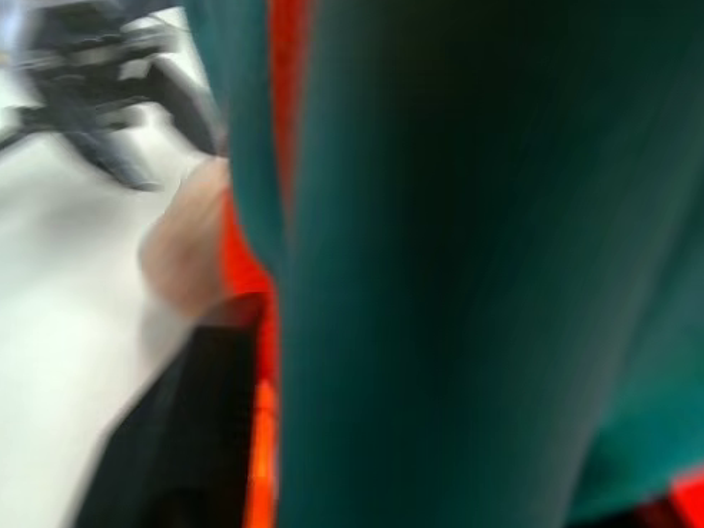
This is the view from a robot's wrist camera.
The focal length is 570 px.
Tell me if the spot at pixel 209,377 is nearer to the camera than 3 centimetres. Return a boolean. false
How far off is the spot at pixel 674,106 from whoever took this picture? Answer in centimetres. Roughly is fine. 6 centimetres
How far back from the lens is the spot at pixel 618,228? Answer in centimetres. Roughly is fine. 6 centimetres
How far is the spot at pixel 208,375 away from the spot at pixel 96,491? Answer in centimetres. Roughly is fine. 2 centimetres
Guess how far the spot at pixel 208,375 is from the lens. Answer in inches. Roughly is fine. 3 inches
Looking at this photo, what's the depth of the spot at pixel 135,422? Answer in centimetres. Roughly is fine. 7 centimetres
